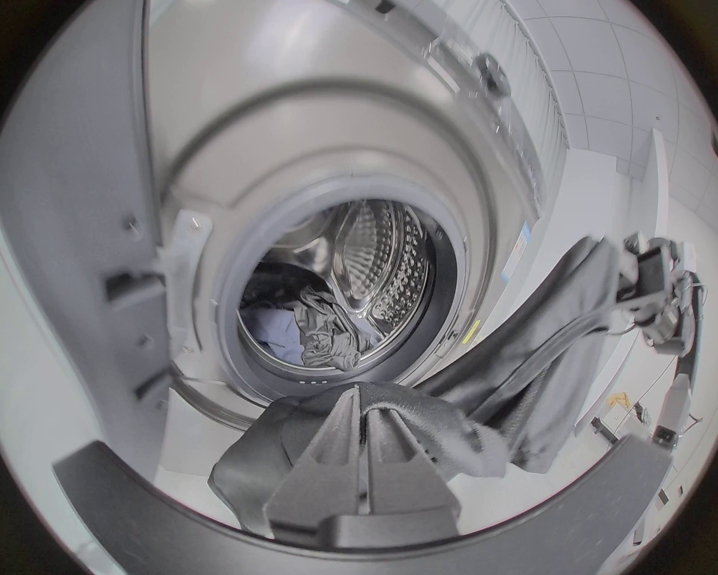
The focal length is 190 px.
Input: What distance is the spot at (445, 189) from the camera at?
A: 28.1 cm
B: 11.7 cm
C: 18.1 cm
D: 7.5 cm
Output: C
Input: Relative to the camera, is the spot at (434, 246) farther off than the spot at (224, 381)?
A: No
B: Yes
Output: B
Input: By how much does the camera's distance to the spot at (466, 328) exceed its distance to the spot at (219, 264)?
A: 14.4 cm
B: 20.9 cm
Output: B
Input: Please tell me the depth of the spot at (501, 153) as seen from the camera.
A: 35.7 cm
B: 73.1 cm
C: 17.5 cm
Output: C
